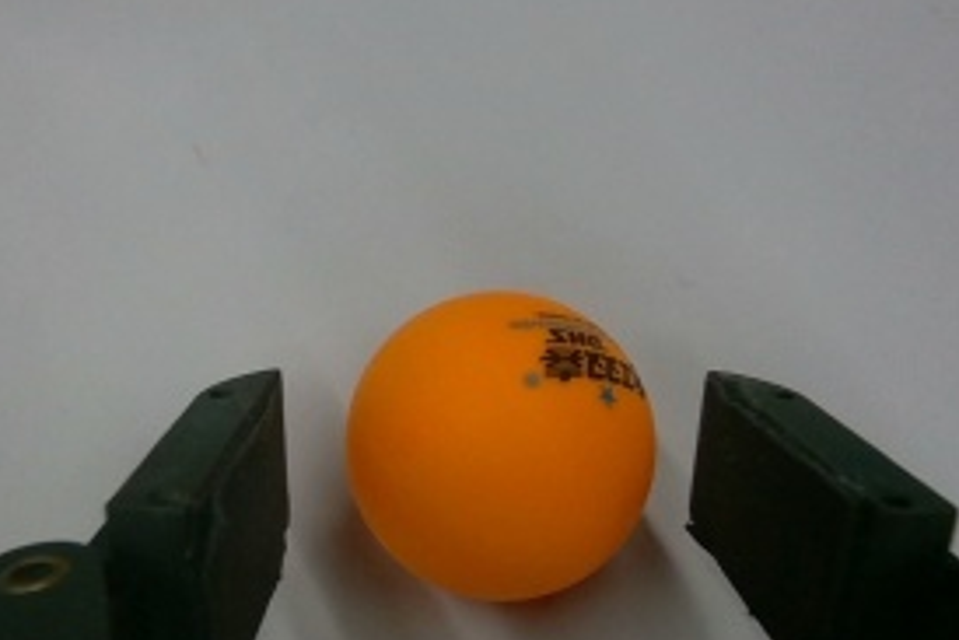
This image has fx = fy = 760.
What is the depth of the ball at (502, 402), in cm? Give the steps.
Actual size ≈ 3.7 cm
Endpoints: (502, 292), (502, 599)
Apparent size = 599 − 292 = 307 px
Distance = focal length × actual size / apparent size = 760 × 3.7 / 307 = 9.2 cm
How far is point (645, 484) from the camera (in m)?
0.082
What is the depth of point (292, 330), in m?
0.128
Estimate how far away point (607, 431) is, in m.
0.085
